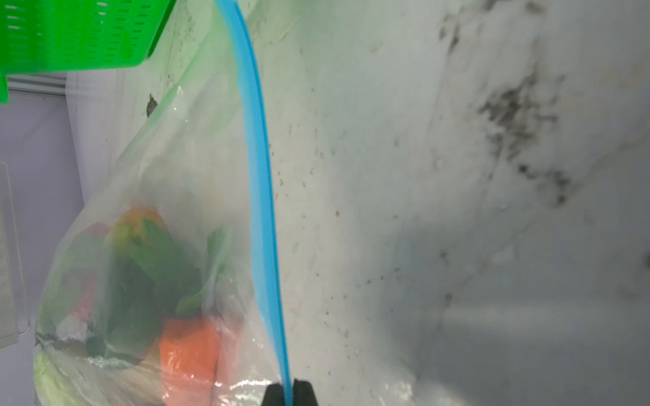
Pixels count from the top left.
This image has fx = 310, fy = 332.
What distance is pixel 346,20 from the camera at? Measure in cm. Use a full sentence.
The distance between the lens and pixel 346,20 is 10.7 cm.
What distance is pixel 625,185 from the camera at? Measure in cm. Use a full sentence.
The distance between the lens and pixel 625,185 is 6.7 cm.
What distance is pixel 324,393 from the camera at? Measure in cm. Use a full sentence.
The distance between the lens and pixel 324,393 is 12.8 cm.
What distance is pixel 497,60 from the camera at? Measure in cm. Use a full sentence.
The distance between the lens and pixel 497,60 is 8.0 cm.
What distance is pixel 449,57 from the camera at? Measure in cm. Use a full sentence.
The distance between the lens and pixel 449,57 is 8.7 cm.
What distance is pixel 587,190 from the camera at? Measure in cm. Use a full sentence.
The distance between the lens and pixel 587,190 is 7.1 cm.
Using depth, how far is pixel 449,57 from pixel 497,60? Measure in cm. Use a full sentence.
The real-world distance between pixel 449,57 and pixel 497,60 is approximately 1.1 cm.
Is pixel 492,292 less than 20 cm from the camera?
yes
